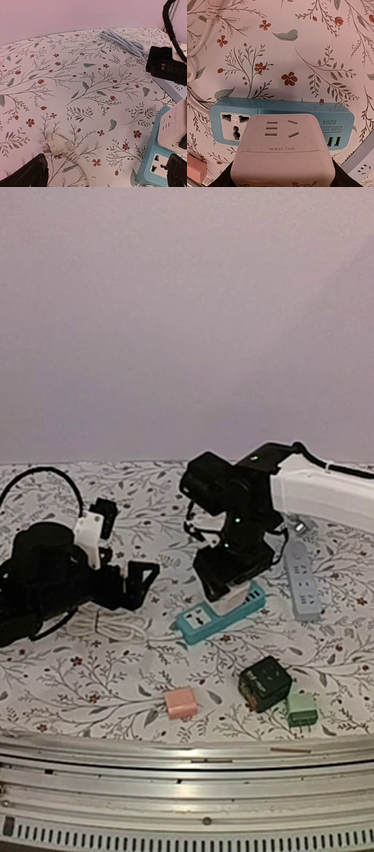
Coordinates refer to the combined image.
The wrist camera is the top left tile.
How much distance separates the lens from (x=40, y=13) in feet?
1.283

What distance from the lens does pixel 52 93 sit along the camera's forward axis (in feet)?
0.954

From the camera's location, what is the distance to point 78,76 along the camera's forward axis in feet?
1.095

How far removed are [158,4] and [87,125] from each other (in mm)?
678

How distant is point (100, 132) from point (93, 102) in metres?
0.066

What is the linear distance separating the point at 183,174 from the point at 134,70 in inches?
13.28

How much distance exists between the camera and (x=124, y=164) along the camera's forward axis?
208mm

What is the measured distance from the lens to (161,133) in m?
0.186

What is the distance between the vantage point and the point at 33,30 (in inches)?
16.69

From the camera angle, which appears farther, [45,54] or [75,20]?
[75,20]

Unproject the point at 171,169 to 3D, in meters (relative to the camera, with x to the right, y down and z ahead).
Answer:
(0.055, 0.056, 0.081)

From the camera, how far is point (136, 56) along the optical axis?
0.429 meters

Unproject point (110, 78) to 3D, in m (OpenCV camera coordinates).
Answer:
(0.041, -0.037, 0.343)

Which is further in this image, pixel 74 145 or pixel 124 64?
pixel 124 64

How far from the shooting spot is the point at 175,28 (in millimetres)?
647

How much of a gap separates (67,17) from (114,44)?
0.640ft

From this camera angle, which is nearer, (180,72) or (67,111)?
(180,72)

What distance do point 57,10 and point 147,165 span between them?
0.491m

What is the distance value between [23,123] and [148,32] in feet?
2.100

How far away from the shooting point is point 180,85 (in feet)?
1.029

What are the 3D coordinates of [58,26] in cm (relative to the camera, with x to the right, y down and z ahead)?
(-12.7, -23.6, 45.9)

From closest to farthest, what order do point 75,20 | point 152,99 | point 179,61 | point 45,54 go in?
point 179,61 → point 152,99 → point 45,54 → point 75,20

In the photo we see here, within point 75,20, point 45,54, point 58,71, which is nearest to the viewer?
point 58,71
